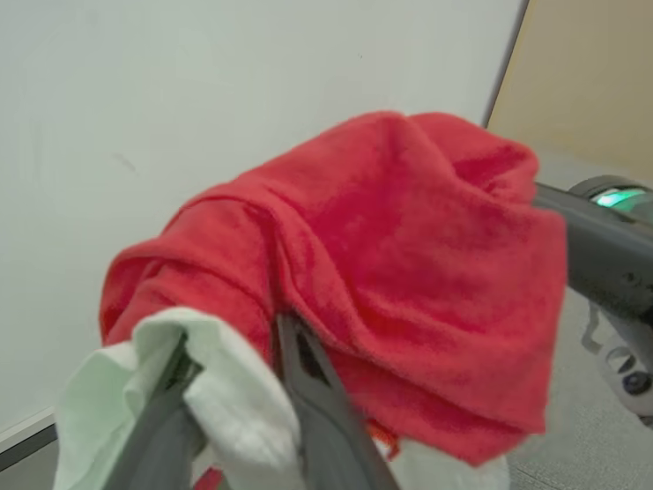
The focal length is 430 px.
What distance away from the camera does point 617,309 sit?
0.486 ft

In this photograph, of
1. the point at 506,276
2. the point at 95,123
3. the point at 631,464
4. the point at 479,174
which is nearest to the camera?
the point at 506,276

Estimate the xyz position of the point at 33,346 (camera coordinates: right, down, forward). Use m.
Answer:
(-0.417, 0.143, 0.537)

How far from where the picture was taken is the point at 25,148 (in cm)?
44.8

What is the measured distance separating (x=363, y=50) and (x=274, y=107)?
260mm

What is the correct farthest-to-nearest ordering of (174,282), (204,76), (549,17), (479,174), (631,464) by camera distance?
(549,17), (204,76), (631,464), (479,174), (174,282)

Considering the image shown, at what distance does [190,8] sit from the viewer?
1.878 ft

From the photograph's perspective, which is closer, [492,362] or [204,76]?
[492,362]

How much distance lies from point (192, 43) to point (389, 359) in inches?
24.03

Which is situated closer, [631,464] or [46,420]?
[631,464]

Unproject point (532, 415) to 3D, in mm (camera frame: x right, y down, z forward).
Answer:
(50, 42, 113)

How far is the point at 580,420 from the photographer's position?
0.41 meters

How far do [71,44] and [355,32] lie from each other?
22.16 inches

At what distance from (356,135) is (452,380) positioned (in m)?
0.07

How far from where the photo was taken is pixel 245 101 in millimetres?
717

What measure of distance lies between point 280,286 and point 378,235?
31 millimetres

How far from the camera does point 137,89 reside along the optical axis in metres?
0.55

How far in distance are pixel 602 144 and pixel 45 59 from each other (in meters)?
1.43

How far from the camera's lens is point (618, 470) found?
1.285 feet

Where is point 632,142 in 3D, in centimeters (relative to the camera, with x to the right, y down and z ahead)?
(81.3, -27.2, 135.4)

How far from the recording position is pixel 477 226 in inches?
4.60

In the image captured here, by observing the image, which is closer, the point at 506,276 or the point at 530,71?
the point at 506,276

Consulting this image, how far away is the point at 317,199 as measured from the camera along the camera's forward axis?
11.3cm
